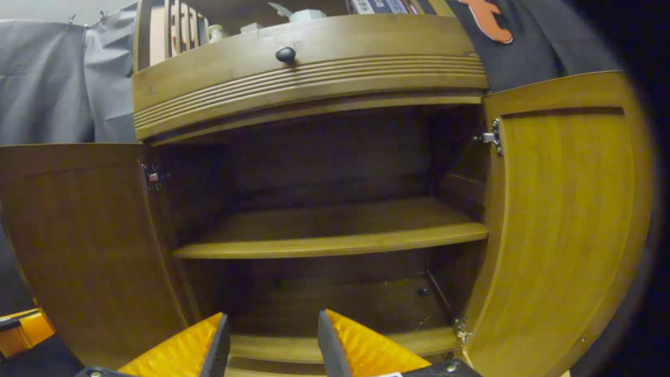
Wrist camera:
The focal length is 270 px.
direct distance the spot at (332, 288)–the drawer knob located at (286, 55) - 0.701 m
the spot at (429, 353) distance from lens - 0.405 m
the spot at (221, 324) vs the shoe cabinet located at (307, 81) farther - the shoe cabinet located at (307, 81)
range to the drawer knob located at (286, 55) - 0.315 m
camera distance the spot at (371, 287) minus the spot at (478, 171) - 0.336 m
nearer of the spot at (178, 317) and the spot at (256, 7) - the spot at (178, 317)
